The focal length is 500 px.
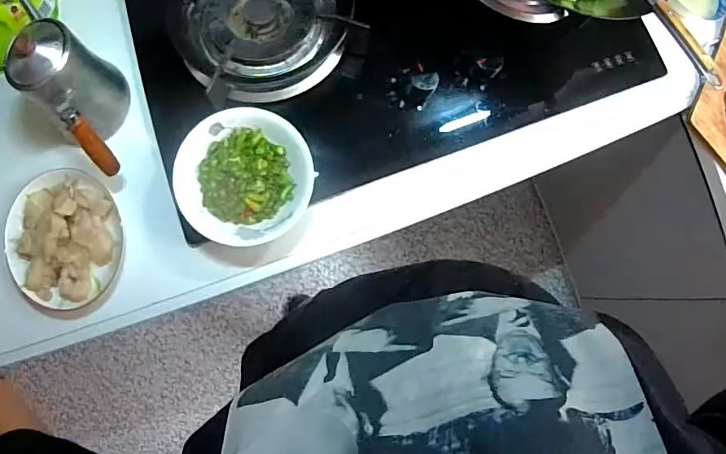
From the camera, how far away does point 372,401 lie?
259 millimetres

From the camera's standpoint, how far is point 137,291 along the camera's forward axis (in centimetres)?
55.8

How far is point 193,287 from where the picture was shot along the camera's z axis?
0.576 meters

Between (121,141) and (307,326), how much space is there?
34.3cm

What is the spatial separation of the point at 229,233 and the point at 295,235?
0.089 meters

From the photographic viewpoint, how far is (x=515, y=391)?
0.748ft

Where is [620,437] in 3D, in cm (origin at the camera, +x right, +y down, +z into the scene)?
(12.1, 10.1, 19.8)

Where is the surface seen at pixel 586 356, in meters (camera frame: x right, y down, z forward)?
(0.122, 0.072, 0.248)

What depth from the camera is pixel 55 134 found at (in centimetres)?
54.9

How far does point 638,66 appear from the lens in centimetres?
67.2

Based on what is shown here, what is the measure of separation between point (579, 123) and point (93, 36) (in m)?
0.711

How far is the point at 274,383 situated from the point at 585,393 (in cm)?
18.0

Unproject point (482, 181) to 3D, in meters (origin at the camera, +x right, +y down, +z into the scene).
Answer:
(0.154, -0.057, 0.629)

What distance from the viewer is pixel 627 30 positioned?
0.694 meters

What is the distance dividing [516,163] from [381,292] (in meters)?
0.317

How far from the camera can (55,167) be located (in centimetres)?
54.6

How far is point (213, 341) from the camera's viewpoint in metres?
1.364
